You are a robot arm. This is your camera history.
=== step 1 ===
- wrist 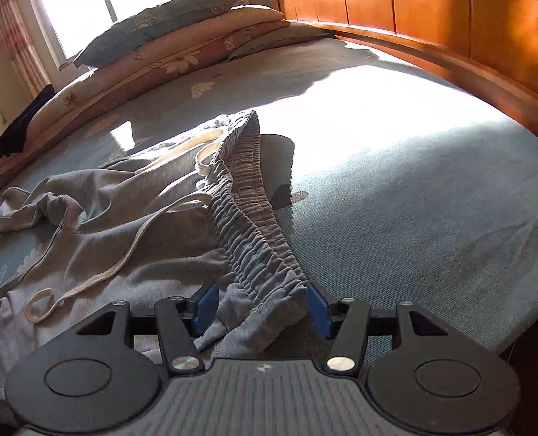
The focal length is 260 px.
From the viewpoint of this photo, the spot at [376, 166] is 0.27 meters away.
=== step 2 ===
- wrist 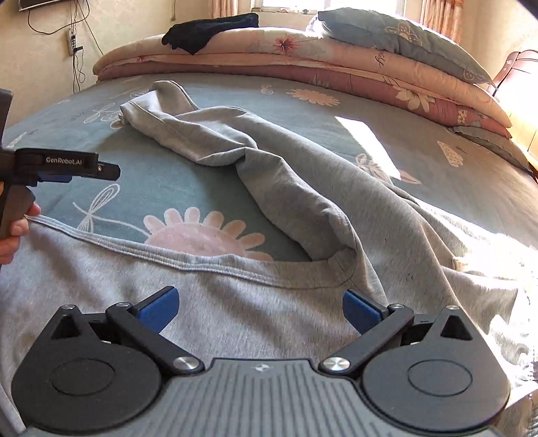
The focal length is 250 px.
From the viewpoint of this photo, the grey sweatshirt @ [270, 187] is 0.26 meters away.
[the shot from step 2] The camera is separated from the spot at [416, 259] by 0.20 meters.
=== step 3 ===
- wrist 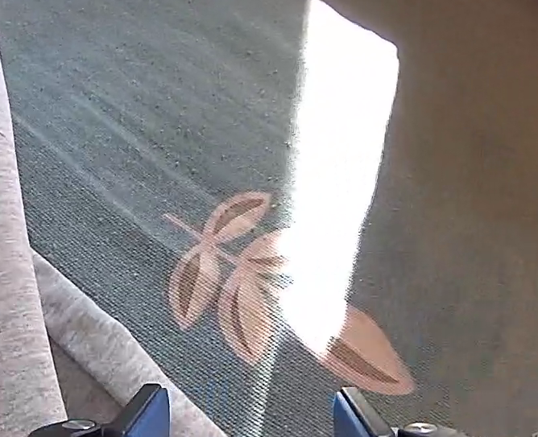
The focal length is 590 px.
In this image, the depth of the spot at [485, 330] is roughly 0.27 meters.
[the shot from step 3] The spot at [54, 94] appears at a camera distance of 0.26 meters.
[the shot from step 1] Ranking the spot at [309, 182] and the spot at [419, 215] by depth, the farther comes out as the spot at [309, 182].
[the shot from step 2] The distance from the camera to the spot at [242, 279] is 0.20 meters.
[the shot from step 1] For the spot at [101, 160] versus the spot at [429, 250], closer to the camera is the spot at [429, 250].
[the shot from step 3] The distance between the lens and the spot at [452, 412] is 0.23 meters.
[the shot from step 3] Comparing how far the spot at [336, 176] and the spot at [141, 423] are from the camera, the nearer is the spot at [141, 423].
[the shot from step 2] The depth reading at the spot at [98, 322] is 0.07 meters.
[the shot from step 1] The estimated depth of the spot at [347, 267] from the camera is 0.20 meters.
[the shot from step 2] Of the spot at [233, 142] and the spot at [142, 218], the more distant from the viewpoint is the spot at [233, 142].
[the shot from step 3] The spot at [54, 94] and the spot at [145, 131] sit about 0.05 meters from each other.
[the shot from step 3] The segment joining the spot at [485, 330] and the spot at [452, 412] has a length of 0.05 meters.
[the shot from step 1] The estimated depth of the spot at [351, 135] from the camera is 0.32 meters.
